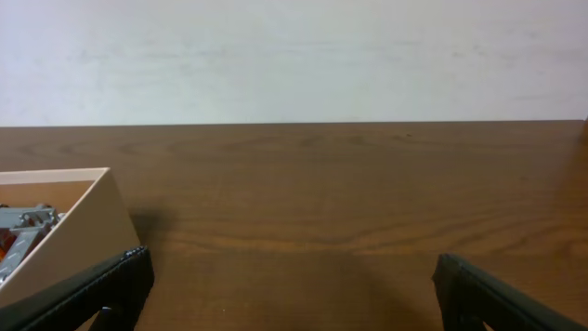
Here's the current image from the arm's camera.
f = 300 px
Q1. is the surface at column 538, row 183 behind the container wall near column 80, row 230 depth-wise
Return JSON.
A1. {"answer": true}

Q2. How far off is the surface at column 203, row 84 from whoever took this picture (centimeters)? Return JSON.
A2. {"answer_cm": 57.9}

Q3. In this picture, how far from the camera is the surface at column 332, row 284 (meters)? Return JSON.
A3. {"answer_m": 0.286}

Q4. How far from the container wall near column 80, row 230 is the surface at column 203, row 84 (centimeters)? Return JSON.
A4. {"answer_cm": 40.2}

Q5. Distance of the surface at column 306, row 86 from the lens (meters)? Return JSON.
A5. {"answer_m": 0.576}

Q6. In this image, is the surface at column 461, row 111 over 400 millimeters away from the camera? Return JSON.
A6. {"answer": true}

